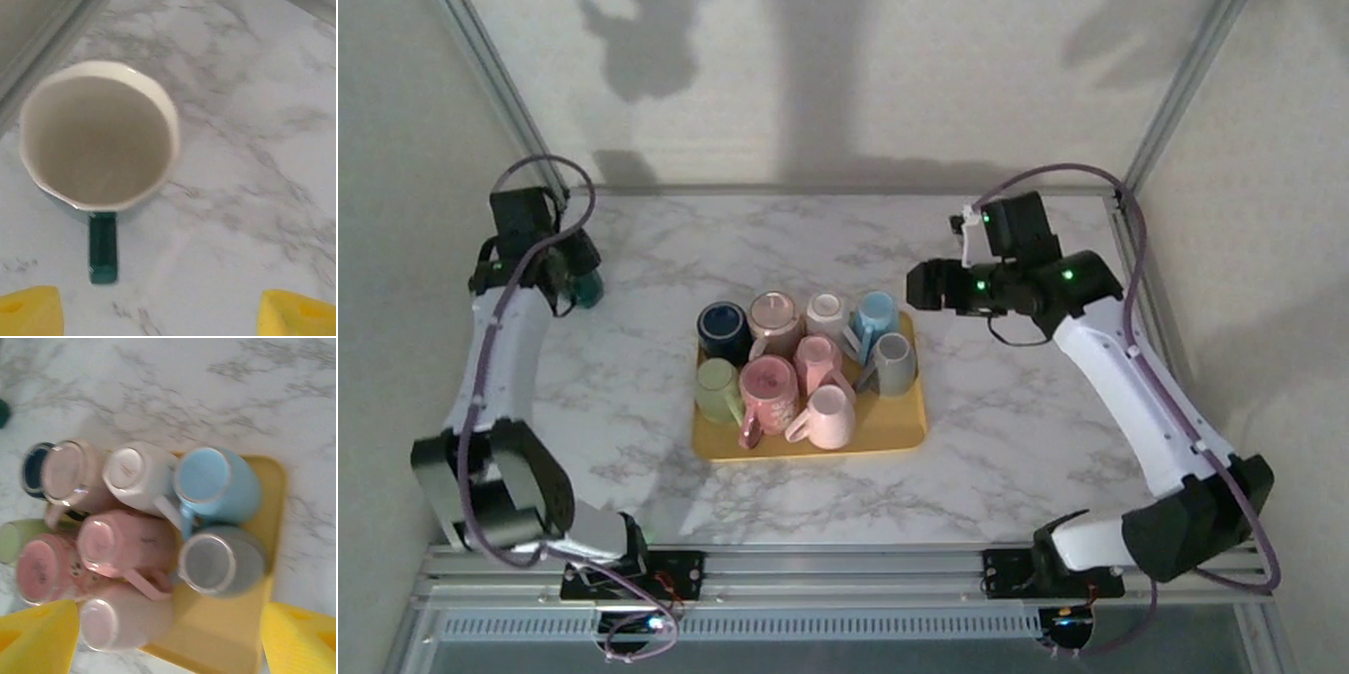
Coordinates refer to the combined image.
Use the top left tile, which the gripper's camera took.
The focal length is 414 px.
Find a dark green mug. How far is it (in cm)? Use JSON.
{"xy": [99, 136], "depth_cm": 22.6}
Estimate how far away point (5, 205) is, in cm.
30.8
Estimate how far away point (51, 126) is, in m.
0.217
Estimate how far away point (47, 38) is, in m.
0.362
